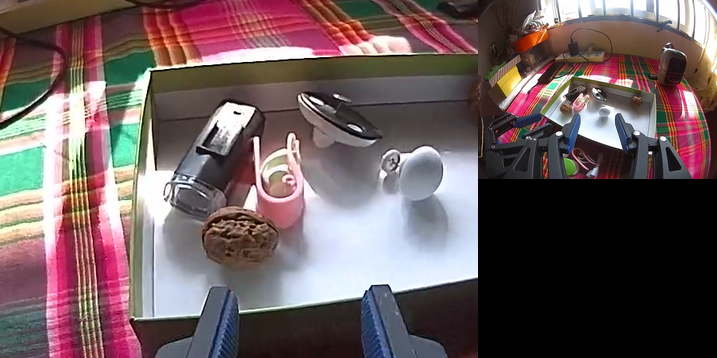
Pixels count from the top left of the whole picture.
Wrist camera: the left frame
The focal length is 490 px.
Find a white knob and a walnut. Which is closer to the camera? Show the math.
White knob: at (417, 173), depth: about 22.3 cm
Walnut: at (240, 235), depth: about 18.6 cm
Depths: 18.6 < 22.3
Closer: walnut
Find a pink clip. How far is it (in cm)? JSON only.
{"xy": [278, 183], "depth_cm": 22.5}
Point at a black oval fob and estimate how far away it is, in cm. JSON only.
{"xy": [337, 121], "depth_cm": 24.2}
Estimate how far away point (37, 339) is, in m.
0.17
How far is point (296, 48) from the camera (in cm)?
33.4
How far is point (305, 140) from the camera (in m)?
0.26
